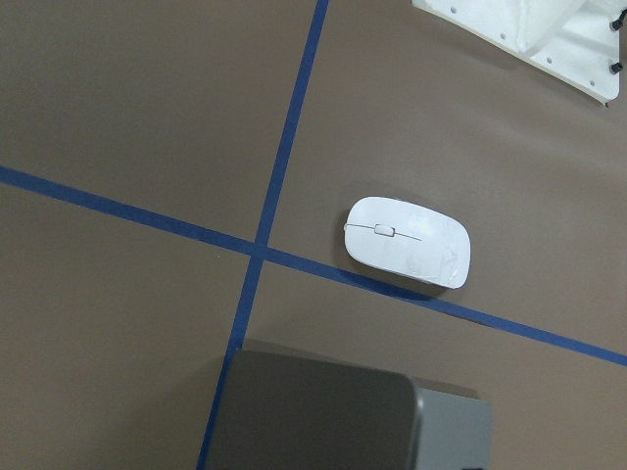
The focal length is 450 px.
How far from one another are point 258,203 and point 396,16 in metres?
0.222

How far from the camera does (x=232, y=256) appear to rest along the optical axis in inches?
12.60

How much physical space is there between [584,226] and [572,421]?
0.181 metres

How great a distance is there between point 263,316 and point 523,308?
233 mm

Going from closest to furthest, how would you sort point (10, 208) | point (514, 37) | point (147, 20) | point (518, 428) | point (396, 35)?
point (10, 208) < point (147, 20) < point (518, 428) < point (396, 35) < point (514, 37)

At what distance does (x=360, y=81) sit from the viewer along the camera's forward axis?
384mm

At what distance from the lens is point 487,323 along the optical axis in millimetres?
382

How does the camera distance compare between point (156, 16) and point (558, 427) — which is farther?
point (558, 427)

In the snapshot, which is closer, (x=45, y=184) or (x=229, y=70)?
(x=45, y=184)

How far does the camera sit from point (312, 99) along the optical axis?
36.5cm

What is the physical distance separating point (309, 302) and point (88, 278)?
0.148 m

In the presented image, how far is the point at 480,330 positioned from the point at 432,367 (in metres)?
0.056

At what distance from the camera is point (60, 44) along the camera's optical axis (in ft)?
1.003

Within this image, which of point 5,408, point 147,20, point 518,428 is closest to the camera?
point 5,408

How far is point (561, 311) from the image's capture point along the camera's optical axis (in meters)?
0.412

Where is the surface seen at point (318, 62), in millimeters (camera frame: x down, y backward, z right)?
(-144, -373, 4)

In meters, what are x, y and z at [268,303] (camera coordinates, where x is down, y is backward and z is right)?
(0.047, -0.323, -0.032)

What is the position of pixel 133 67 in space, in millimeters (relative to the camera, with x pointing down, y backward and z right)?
(-120, -320, -127)

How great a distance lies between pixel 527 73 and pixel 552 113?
4.6cm

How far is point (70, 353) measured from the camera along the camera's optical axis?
0.900ft

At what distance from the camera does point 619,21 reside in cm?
49.9

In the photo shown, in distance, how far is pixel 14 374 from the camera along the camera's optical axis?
262 millimetres

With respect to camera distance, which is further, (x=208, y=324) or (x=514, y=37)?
(x=514, y=37)
